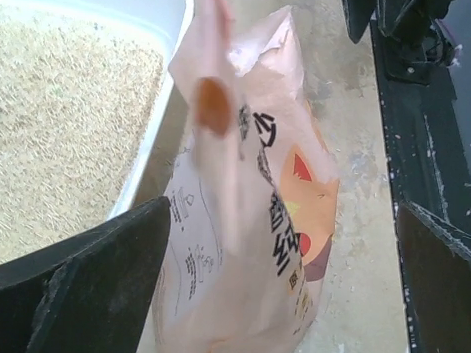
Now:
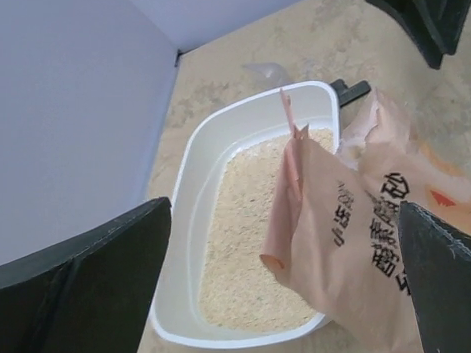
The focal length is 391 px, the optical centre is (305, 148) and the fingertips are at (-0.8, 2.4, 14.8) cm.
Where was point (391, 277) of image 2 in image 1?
[274, 233]
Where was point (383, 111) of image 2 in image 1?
[291, 36]
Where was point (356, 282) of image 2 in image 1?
[259, 222]
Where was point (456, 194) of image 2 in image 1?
[318, 169]
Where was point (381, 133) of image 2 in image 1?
[278, 60]
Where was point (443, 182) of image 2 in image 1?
[313, 150]
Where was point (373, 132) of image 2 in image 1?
[270, 54]
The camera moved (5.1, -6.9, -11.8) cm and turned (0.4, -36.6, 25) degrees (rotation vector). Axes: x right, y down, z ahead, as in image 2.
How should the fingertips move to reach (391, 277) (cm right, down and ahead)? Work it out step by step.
In image 1: (274, 233)
Lens distortion: small
With the camera's turn undone = (274, 233) rotated by (-0.4, 36.6, -25) degrees = (594, 197)
Shift in x = 594 - 391 = 203 px
Pixels from centre = 594 - 305 = 289 px
Depth = (focal length × move right - pixels from centre × move ahead) / shift = (391 × 5.1 - 289 × (-11.8)) / 203 = (1994.1 - (-3410.2)) / 203 = 5404.3 / 203 = 26.6 cm
Right of the camera = (x - centre x) × depth / focal length = (391 - 305) × 26.6 / 391 = 5.9 cm
Down from the camera = (y - centre y) × depth / focal length = (277 - 148) × 26.6 / 391 = 8.8 cm
Offset = (right, down, depth) - fingertips = (5.9, 8.8, 26.6) - (-0.8, 2.4, 14.8) = (6.7, 6.4, 11.8) cm
Would the fingertips close on that exact spot? no
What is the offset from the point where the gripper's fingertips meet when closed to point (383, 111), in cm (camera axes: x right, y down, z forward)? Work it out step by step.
In image 1: (291, 36)
Lens distortion: small
With the camera's turn undone = (291, 36) rotated by (-0.4, 36.6, -25) degrees = (504, -20)
Shift in y = -20 - 111 = -131 px
Pixels from centre = -20 - 148 = -168 px
Depth = (focal length × move down - pixels from centre × move ahead) / shift = (391 × (-6.9) - (-168) × (-11.8)) / (-131) = (-2697.9 - 1982.4) / (-131) = -4680.3 / (-131) = 35.7 cm
Right of the camera = (x - centre x) × depth / focal length = (383 - 305) × 35.7 / 391 = 7.1 cm
Down from the camera = (y - centre y) × depth / focal length = (111 - 148) × 35.7 / 391 = -3.4 cm
Offset = (right, down, depth) - fingertips = (7.1, -3.4, 35.7) - (-0.8, 2.4, 14.8) = (7.9, -5.8, 20.9) cm
Would the fingertips close on that exact spot? no
